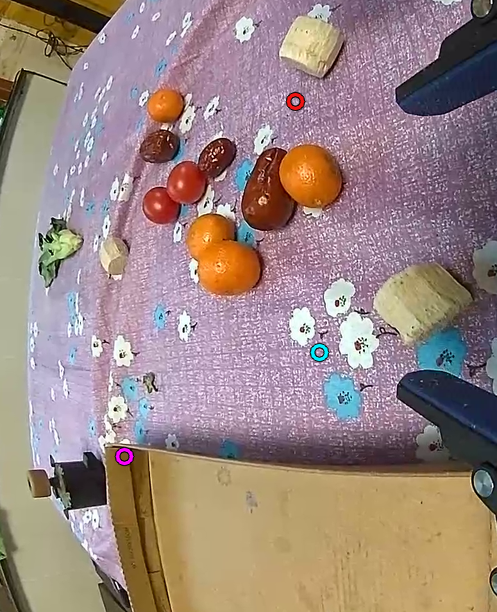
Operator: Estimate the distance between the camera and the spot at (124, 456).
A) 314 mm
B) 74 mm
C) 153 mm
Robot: A) 314 mm
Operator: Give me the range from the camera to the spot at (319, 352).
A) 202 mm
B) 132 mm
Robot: A) 202 mm
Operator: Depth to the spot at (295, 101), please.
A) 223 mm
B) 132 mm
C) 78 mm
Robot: A) 223 mm
